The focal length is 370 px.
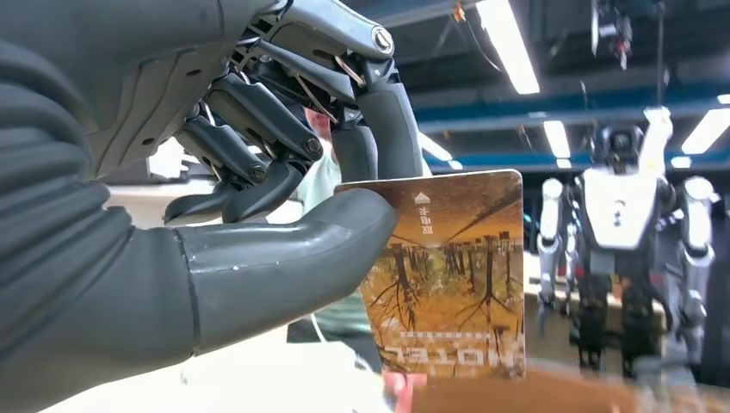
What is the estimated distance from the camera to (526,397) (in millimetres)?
218

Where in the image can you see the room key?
(448, 276)
